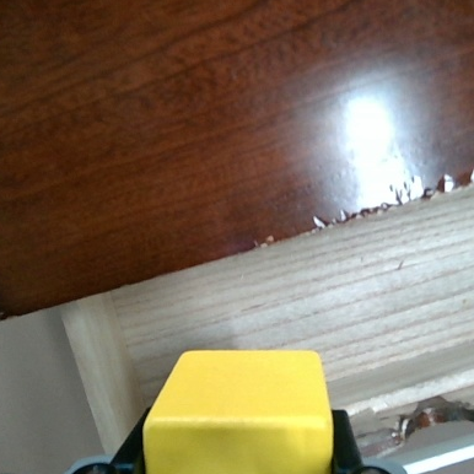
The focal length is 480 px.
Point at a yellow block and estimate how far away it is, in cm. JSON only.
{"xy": [237, 429], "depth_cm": 12.3}
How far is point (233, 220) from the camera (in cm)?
19.6
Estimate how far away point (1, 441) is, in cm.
29.3
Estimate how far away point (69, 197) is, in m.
0.19
